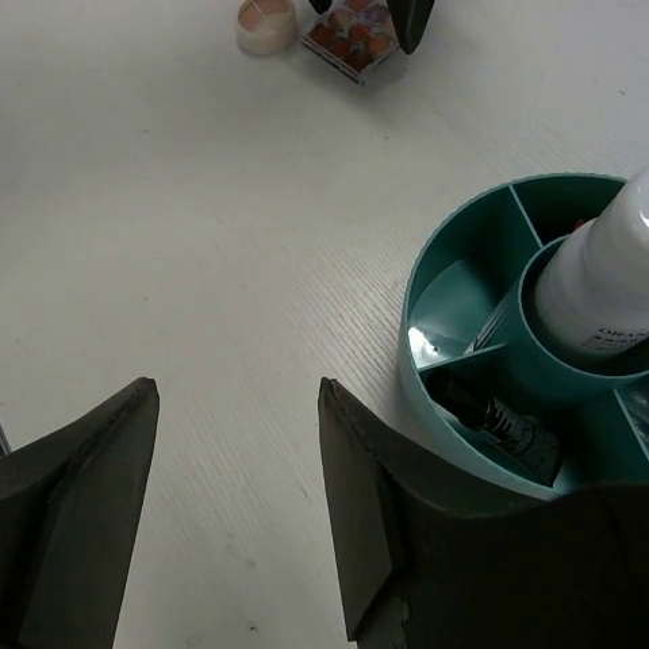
Q1. How far is the teal divided tub located at (436, 379) displaced sideways from the gripper fingers (inches)? Don't guess: give 'NOT_FOUND' if it isn't shown.
A1. Right by 3.4 inches

Q2. In 3D, how far are the fingertips from the white bottle (inches)? Don't guess: give 'NOT_FOUND' if it isn't shown.
A2. About 4.8 inches

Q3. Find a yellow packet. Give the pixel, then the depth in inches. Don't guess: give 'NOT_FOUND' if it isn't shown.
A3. NOT_FOUND

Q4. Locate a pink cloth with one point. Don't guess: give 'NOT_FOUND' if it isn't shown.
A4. NOT_FOUND

Q5. Measure the sideways offset of the dark tube located at (499, 422) from the jaws. Give it in inches. Don't guess: give 'NOT_FOUND' if it isn't shown.
A5. Right by 4.5 inches

